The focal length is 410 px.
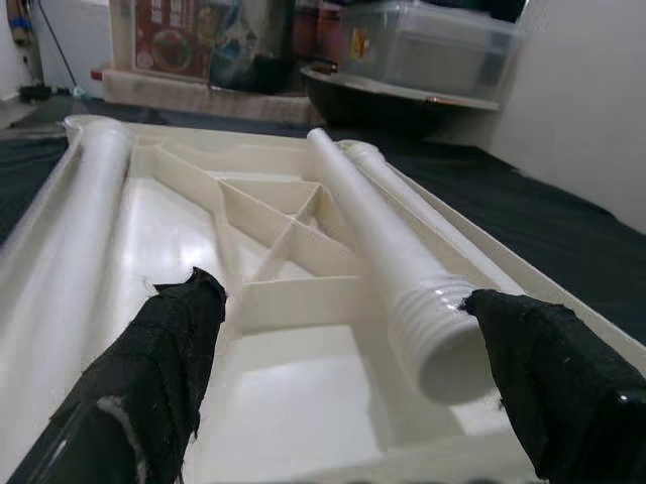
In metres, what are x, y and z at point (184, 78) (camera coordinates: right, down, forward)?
(-0.355, -0.415, 1.030)

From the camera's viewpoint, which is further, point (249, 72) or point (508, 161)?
point (249, 72)

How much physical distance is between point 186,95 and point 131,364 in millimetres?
1082

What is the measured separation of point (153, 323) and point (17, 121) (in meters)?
0.60

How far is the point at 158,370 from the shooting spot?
0.07 metres

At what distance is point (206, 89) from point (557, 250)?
89.0cm

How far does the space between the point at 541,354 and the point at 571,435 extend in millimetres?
14

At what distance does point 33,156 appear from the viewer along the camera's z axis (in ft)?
1.35

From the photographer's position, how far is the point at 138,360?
0.06 meters

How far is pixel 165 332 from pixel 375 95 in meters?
0.77

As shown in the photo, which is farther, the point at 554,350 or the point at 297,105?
the point at 297,105

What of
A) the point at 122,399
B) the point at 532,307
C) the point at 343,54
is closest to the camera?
the point at 122,399

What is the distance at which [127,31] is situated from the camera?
96.9 centimetres

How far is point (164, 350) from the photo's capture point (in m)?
0.07

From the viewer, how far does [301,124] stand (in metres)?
0.78

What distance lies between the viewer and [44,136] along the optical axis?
0.48m

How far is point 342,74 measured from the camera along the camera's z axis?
0.90 m

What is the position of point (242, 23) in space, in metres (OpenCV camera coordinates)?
(-0.202, -0.536, 0.999)

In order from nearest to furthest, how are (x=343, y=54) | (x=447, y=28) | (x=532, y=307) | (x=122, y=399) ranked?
(x=122, y=399) → (x=532, y=307) → (x=447, y=28) → (x=343, y=54)

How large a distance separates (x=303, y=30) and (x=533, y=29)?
0.58 meters

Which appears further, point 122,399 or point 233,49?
point 233,49

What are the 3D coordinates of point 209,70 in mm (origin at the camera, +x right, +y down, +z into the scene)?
(-289, -431, 1021)

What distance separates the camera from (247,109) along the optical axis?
3.495ft
